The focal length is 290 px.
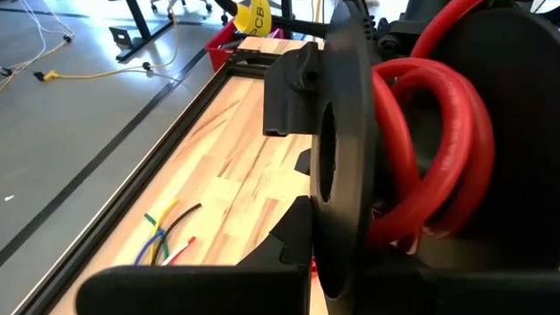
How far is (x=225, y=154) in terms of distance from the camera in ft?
1.559

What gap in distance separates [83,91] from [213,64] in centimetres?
101.5

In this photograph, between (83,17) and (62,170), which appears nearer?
(62,170)

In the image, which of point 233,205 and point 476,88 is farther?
point 233,205

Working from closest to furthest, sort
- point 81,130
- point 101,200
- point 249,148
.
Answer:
point 249,148
point 101,200
point 81,130

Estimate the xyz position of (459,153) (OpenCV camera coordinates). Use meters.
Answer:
(0.042, -0.001, 0.068)

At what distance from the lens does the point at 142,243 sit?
376mm

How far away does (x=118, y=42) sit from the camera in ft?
8.789

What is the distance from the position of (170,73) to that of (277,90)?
2410 millimetres

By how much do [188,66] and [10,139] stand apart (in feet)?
4.180

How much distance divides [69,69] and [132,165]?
148.4cm

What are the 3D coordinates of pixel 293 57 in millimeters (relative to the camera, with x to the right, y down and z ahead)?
(6, -40, 118)

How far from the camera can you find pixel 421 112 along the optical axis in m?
0.090

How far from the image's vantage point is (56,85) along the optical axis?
2294mm

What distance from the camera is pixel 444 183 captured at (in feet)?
0.219

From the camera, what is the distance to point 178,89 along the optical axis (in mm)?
2121

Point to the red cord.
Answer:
[422,159]

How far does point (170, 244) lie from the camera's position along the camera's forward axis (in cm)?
37.3
